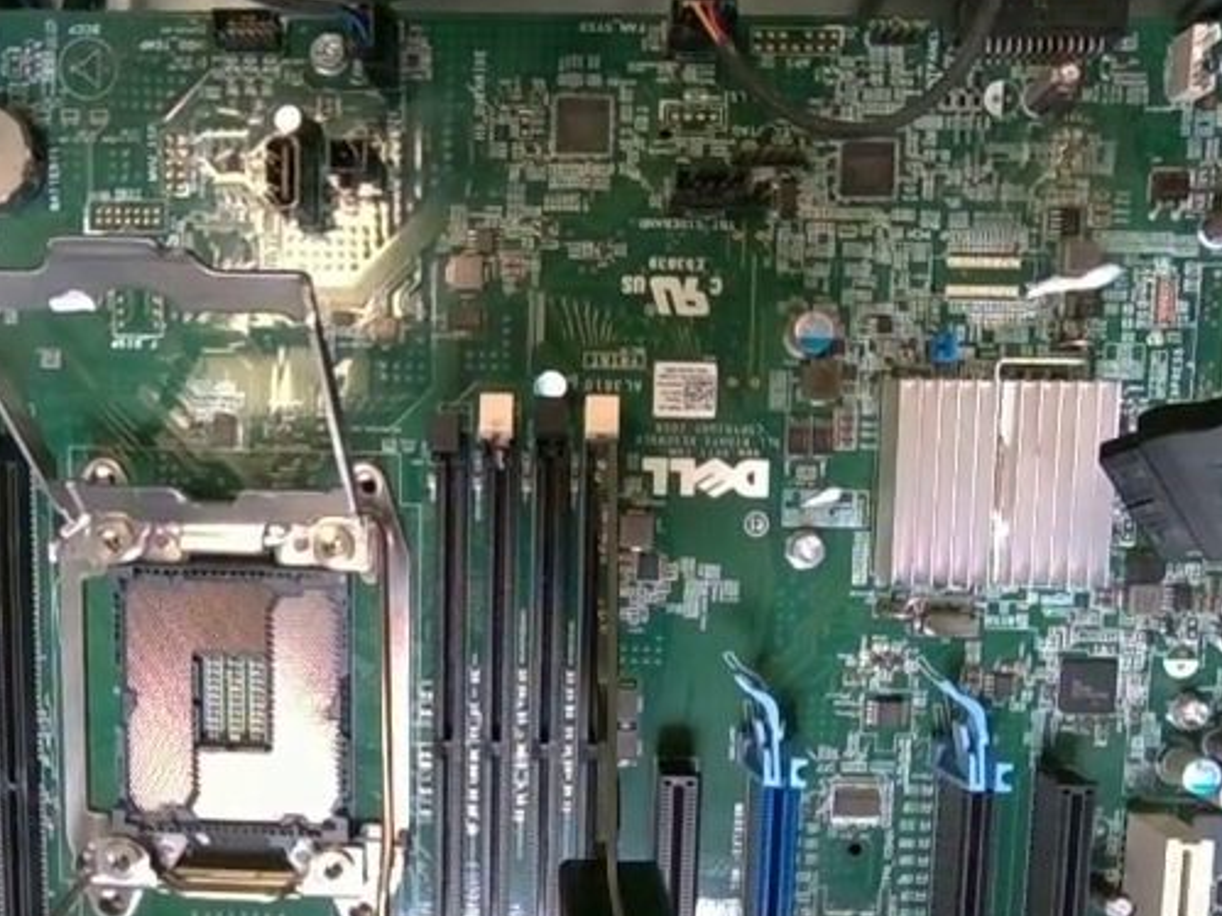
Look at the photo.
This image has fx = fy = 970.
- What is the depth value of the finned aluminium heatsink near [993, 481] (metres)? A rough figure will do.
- Its depth is about 0.19 m.
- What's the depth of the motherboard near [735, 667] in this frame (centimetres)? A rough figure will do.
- The motherboard near [735, 667] sits about 21 cm away.
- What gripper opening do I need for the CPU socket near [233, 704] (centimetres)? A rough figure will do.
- I'd estimate 5 cm.
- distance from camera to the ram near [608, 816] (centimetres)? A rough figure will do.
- Around 21 cm.
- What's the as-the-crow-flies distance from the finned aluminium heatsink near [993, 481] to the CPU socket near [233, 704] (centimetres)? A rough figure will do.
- Approximately 16 cm.
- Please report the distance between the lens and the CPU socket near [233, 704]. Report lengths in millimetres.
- Looks like 209 mm.
